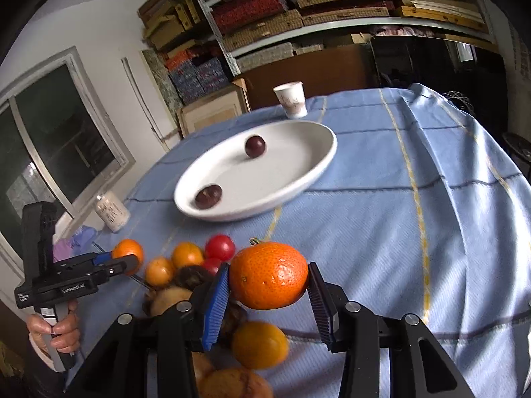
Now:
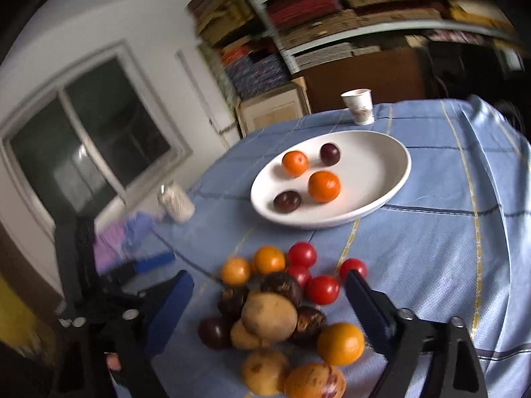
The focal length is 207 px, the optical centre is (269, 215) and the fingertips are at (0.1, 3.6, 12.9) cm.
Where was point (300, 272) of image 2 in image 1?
[215, 266]
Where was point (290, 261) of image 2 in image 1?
[207, 255]
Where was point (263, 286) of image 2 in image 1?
[177, 283]
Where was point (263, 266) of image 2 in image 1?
[180, 262]
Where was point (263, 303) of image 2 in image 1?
[166, 298]
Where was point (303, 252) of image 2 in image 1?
[220, 244]
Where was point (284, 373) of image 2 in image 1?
[204, 376]
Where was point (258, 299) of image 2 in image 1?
[162, 294]
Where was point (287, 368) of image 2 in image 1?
[207, 370]
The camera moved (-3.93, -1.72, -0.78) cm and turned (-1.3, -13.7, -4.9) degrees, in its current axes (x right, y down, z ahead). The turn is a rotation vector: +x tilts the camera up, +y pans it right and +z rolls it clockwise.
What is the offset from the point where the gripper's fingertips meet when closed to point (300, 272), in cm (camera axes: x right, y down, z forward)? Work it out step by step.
Same point in image 1: (215, 266)
Lens distortion: too large to triangulate
Depth by eye ≈ 19.3 cm
Right of the camera ≈ 2.9 cm
Down from the camera ≈ 5.6 cm
Offset = (right, down, depth) − fingertips = (2.9, 5.6, 19.3) − (0.1, 3.6, 12.9) = (2.8, 2.0, 6.4) cm
Would the fingertips close on that exact spot? no
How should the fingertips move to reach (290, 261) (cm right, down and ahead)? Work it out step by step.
Same point in image 1: (207, 255)
Lens distortion: too large to triangulate
Depth by eye ≈ 21.9 cm
Right of the camera = (x − centre x) × depth / focal length = (290 − 269) × 21.9 / 207 = 2.2 cm
Down from the camera = (y − centre y) × depth / focal length = (261 − 215) × 21.9 / 207 = 4.9 cm
Offset = (right, down, depth) − fingertips = (2.2, 4.9, 21.9) − (0.1, 3.6, 12.9) = (2.1, 1.3, 9.0) cm
Would the fingertips close on that exact spot? no
